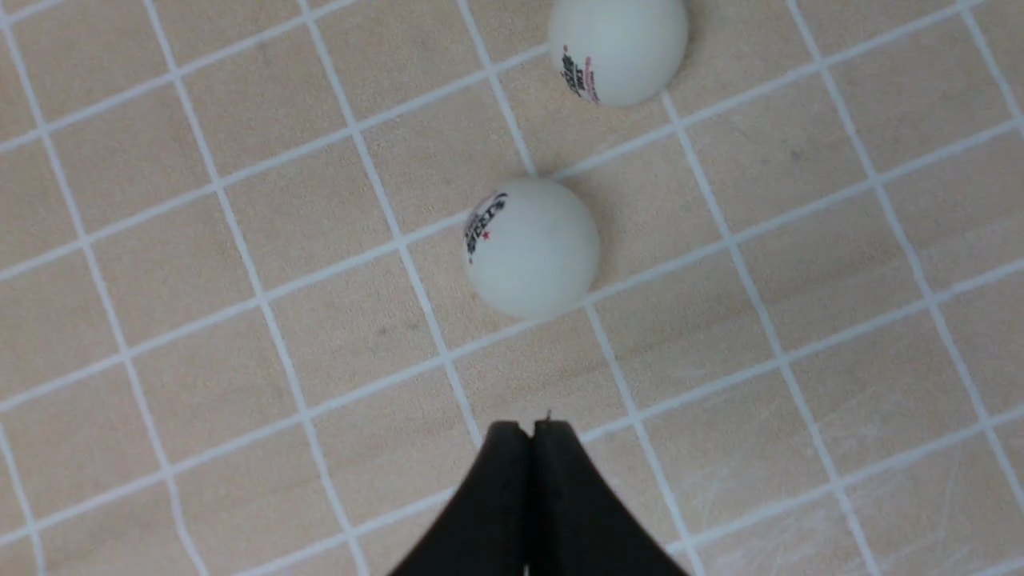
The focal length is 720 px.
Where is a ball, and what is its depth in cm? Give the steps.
Location: (531, 245)
Edges: (531, 178), (531, 319)
Span in pixels = 319 - 178 = 141 px
Real span ≈ 3.9 cm
Distance = focal length × real span / span in pixels = 720 × 3.9 / 141 = 19.9 cm
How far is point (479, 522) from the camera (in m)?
0.09
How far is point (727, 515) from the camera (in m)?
0.22
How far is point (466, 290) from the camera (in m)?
0.23
